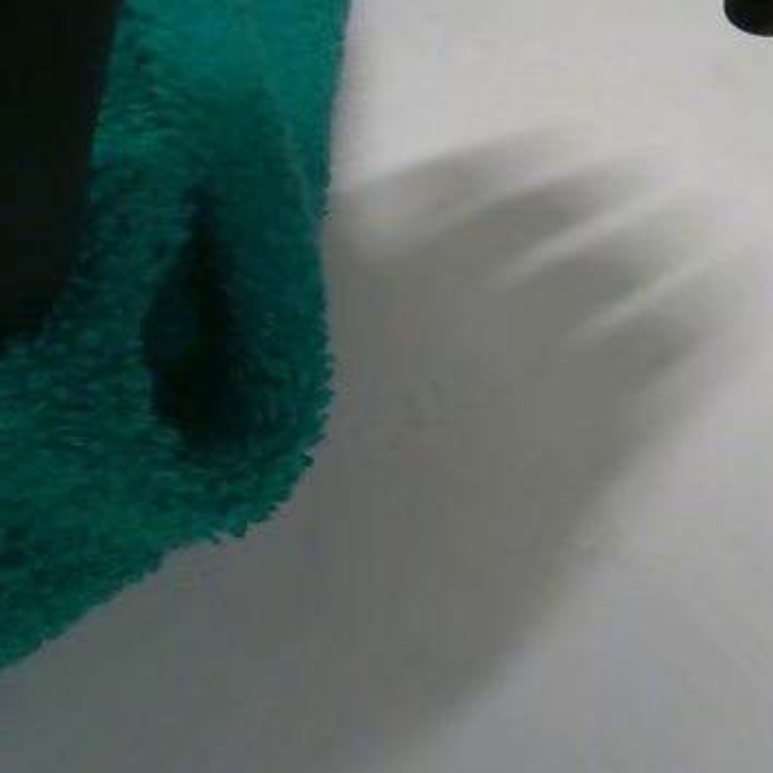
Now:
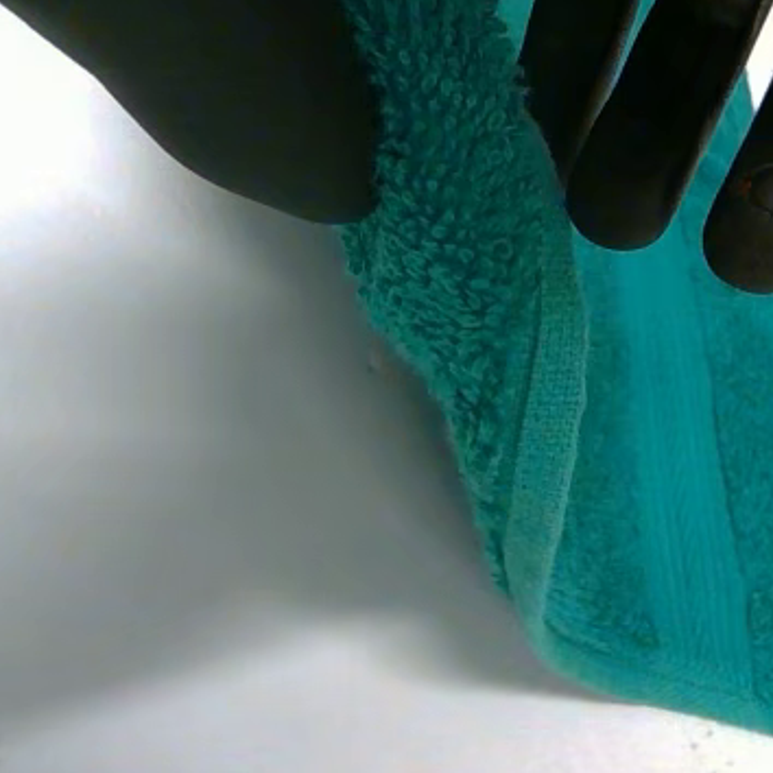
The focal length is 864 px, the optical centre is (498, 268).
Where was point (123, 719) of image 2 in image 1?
out of view
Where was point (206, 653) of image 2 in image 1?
out of view
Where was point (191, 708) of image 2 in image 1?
out of view
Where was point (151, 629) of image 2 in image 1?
out of view
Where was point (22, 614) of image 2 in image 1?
out of view
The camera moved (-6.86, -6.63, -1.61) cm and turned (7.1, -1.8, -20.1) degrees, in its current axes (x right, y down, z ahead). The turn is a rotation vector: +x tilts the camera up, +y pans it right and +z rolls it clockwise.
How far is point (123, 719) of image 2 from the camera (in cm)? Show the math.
Match in image 1: out of view, so can't triangulate
Depth ≈ 13.7 cm
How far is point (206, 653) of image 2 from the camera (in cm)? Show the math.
Match in image 1: out of view, so can't triangulate
Depth ≈ 14.8 cm
